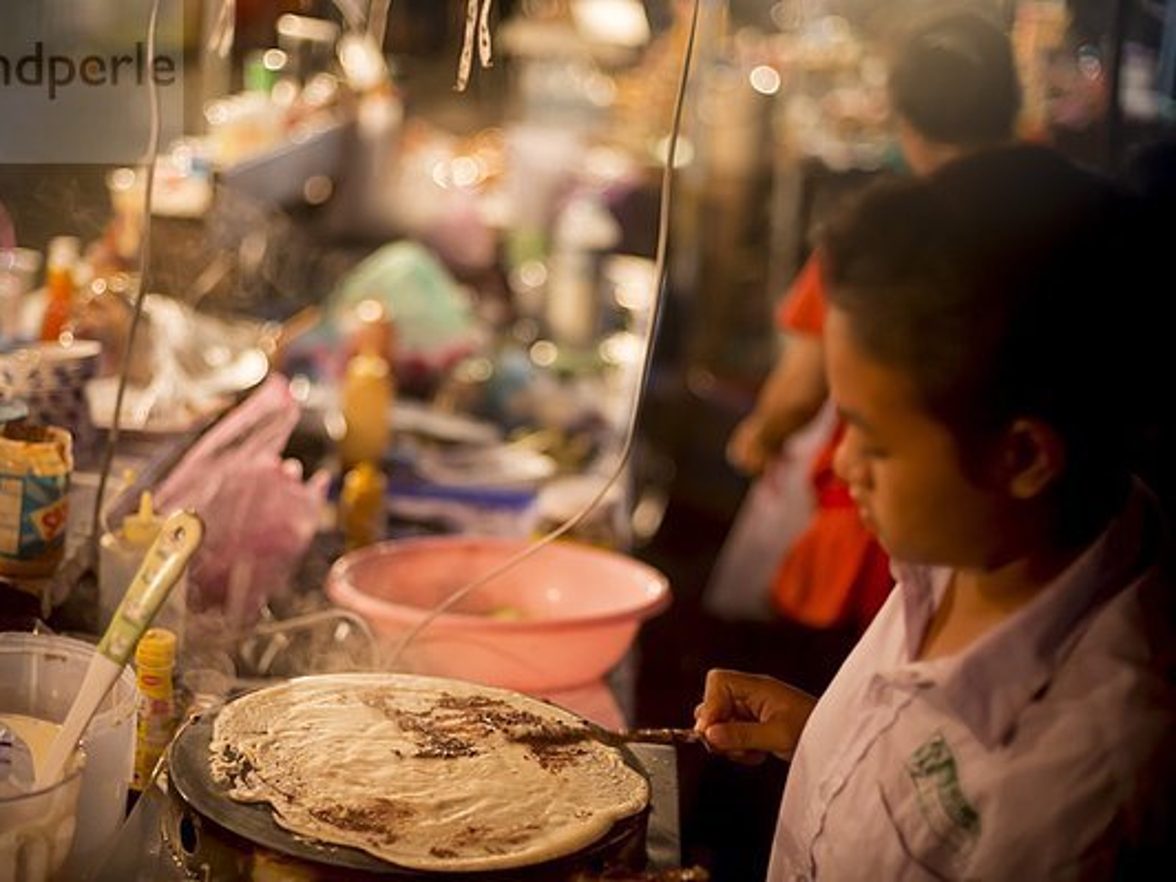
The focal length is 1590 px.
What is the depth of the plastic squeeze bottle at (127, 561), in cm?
224.6
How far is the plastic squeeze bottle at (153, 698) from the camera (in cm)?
201.2
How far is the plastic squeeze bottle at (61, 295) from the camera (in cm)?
334.8
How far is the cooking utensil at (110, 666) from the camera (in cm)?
151.8
